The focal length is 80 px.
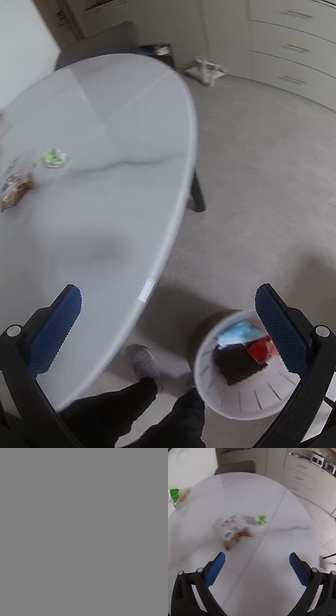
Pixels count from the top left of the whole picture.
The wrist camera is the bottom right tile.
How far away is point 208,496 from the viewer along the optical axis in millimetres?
360

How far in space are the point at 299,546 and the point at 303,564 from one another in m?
0.17

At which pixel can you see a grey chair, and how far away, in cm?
(237, 467), 60.5 cm

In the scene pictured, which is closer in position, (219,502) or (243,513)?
(243,513)

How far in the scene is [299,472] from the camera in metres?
1.06

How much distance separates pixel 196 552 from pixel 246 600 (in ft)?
0.68

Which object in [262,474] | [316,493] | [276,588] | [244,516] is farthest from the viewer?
[262,474]

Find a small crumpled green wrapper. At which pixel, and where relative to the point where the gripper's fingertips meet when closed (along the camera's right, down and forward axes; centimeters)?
(260, 519), offset (2.1, -7.6, 13.0)

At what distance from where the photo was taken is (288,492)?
357 millimetres

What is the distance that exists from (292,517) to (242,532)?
0.628 feet

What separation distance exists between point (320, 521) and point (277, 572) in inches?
65.86

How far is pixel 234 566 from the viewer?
19.2cm

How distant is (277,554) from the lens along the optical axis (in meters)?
0.21

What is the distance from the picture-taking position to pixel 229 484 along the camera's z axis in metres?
0.41

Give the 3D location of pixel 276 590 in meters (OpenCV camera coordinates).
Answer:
(0.059, 0.148, 0.156)

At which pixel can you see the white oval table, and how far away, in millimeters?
(245, 499), 322 millimeters

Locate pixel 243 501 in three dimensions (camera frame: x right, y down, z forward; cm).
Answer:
(-3.8, -12.7, 31.6)

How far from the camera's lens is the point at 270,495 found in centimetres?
33.8

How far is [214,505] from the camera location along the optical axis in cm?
31.5

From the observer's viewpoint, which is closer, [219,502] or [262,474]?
[219,502]
